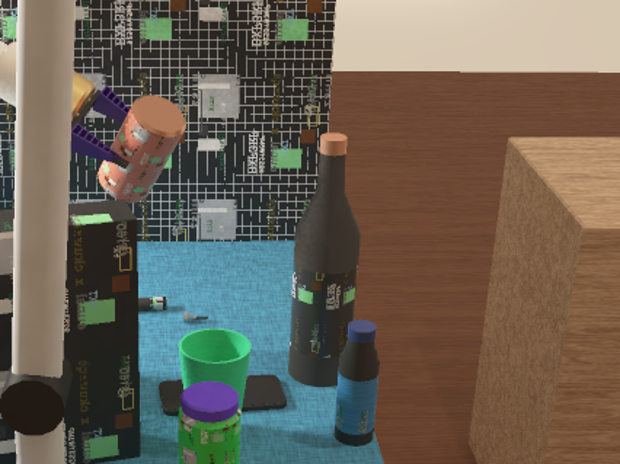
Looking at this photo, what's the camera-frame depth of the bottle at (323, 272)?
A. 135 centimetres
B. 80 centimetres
A
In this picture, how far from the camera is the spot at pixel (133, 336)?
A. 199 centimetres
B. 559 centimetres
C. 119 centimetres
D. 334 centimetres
C
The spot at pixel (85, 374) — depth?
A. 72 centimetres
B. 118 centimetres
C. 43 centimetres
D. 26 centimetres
B
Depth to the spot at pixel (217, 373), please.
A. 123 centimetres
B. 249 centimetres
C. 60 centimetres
A
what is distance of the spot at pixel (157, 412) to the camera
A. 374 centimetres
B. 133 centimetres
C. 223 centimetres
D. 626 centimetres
B
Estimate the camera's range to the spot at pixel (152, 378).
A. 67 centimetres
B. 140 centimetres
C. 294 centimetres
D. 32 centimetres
B
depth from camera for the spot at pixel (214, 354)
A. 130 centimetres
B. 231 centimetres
A
